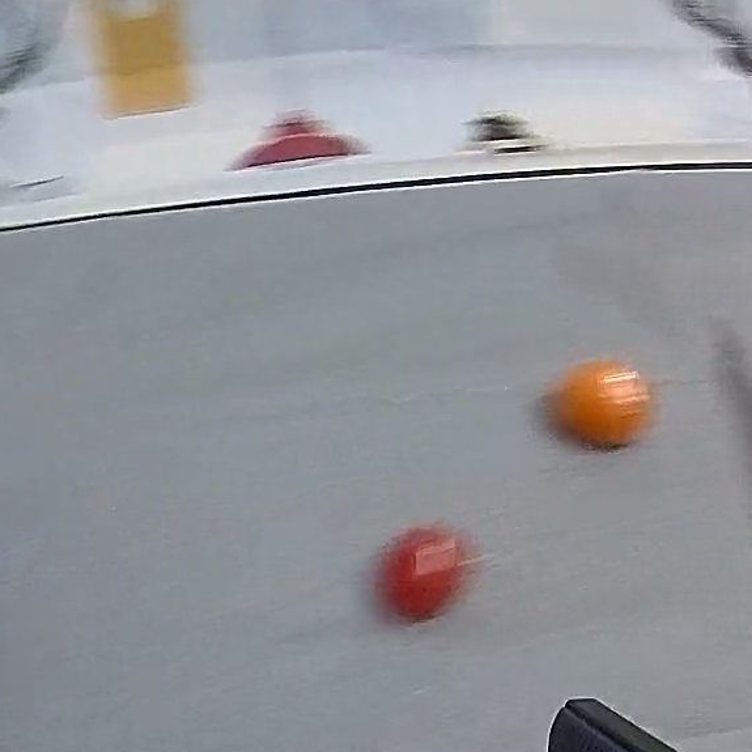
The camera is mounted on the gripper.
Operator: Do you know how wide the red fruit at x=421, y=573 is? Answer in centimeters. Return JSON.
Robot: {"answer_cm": 3.4}
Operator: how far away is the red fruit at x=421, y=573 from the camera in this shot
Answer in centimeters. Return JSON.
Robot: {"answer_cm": 32.4}
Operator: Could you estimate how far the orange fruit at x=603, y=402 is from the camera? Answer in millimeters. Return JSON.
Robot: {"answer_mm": 375}
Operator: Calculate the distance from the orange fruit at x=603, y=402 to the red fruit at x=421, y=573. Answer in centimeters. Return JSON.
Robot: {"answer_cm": 11.8}
